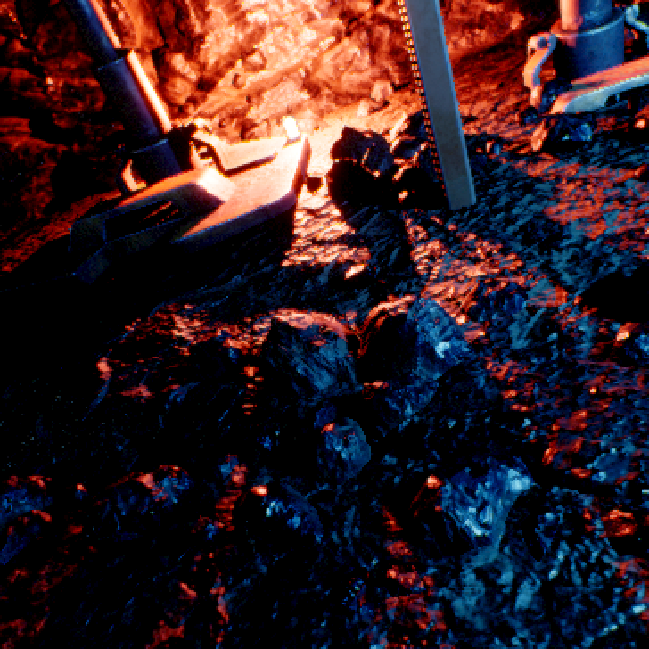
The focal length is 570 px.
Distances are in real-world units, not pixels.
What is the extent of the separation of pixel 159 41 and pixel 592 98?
4.02 meters

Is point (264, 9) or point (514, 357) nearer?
point (514, 357)

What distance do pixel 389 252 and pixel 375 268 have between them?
4.2 inches

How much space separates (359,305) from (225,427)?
2.15 feet

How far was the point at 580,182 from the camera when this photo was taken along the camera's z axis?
217 centimetres

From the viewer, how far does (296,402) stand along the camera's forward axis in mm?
1704

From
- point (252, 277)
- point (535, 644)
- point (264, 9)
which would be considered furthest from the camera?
point (264, 9)

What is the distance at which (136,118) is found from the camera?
11.4ft

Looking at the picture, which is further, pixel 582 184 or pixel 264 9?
pixel 264 9

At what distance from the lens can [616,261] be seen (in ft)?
5.53

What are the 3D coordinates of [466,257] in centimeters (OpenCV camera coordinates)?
(50, -23, 199)

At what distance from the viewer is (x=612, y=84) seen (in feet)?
8.95

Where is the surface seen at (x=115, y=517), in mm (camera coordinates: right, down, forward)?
(-519, 489, 1425)

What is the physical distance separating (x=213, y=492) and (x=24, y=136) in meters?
5.63

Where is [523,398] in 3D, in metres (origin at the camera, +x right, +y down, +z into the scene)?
(0.49, 0.19, 1.36)

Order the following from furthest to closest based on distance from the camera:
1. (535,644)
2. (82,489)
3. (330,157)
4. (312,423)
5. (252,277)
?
(330,157)
(252,277)
(82,489)
(312,423)
(535,644)

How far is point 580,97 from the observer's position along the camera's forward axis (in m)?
2.74

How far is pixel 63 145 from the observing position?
19.3ft

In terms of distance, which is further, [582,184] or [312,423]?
[582,184]

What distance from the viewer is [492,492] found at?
1.14 m

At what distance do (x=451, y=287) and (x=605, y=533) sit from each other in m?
1.00

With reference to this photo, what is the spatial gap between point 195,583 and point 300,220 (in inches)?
71.0

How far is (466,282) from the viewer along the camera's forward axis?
1.87 m
